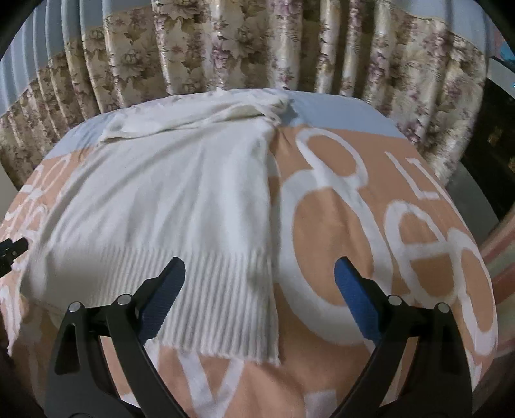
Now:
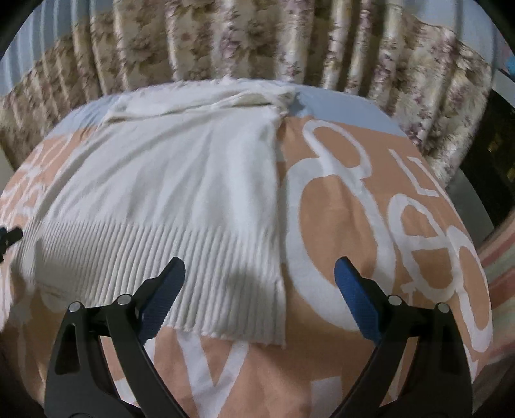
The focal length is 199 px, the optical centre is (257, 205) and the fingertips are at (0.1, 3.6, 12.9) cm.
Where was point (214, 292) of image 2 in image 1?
[210, 313]
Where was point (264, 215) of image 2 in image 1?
[256, 236]
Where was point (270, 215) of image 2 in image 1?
[262, 235]
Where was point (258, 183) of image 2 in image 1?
[250, 202]
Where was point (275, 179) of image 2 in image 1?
[267, 196]
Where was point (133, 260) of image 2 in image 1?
[133, 284]
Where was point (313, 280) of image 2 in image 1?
[306, 298]
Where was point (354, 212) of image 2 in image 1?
[349, 225]
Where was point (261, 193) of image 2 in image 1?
[253, 212]
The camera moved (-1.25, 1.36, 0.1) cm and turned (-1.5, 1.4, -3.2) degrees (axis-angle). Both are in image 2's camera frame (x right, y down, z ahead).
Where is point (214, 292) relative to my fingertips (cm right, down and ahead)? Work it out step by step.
Match in image 1: (210, 313)
Lens distortion: too large to triangulate
Depth by eye ≈ 13.2 cm
Right of the camera ≈ -3.1 cm
Down from the camera ≈ 6.3 cm
From the fingertips = (right, down, depth) - fingertips = (-3.1, 6.3, 13.2) - (0.1, 3.6, 12.9) = (-3.2, 2.7, 0.3) cm
Between the fingers? no
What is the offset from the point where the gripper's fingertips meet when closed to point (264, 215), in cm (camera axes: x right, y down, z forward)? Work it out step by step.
Match in image 1: (256, 236)
Lens distortion: small
With the camera's turn undone = (256, 236) rotated by (1.5, -1.4, 3.2) degrees = (250, 230)
Parallax in y = 230 - 215 = 15 px
Pixels from centre = 230 - 205 = 25 px
Depth = (focal length · move down - pixels from centre · move ahead) / parallax = (199 · 1.36 - 25 · 0.1) / 15 = (270.64 - 2.5) / 15 = 268.14 / 15 = 17.9 cm
Right of the camera = (x - centre x) · depth / focal length = (264 - 257) · 17.9 / 199 = 0.6 cm
Down from the camera = (y - centre y) · depth / focal length = (215 - 205) · 17.9 / 199 = 0.9 cm
From the fingertips = (right, down, depth) - fingertips = (0.6, 0.9, 17.9) - (0.1, 3.6, 12.9) = (0.5, -2.7, 5.0) cm
Between the fingers? no
